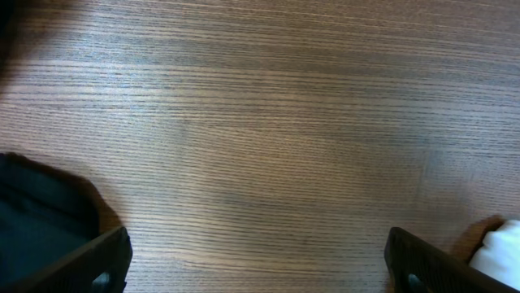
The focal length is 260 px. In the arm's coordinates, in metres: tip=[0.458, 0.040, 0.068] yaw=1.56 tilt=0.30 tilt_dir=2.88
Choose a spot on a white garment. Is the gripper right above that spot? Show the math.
White garment: at (496, 260)
Going straight down, the gripper lands at: (250, 180)
Offset right in the picture ≈ 0.183 m
Offset up in the picture ≈ -0.065 m
Picture right, in the arm's axes = (cos(yaw), sin(yaw)) = (cos(1.56), sin(1.56)) = (0.011, 1.000)
Picture up, in the arm's axes = (-sin(yaw), cos(yaw)) = (-1.000, 0.011)
Move = offset right × picture right + offset up × picture up = 0.183 × (0.011, 1.000) + (-0.065) × (-1.000, 0.011) = (0.067, 0.182) m
New position = tip + move = (0.458, 0.040) + (0.067, 0.182) = (0.525, 0.222) m
Length of the move = √(0.067² + 0.182²) = 0.194 m
Lined up (within 0.02 m)? 0.194 ≥ 0.02, so no
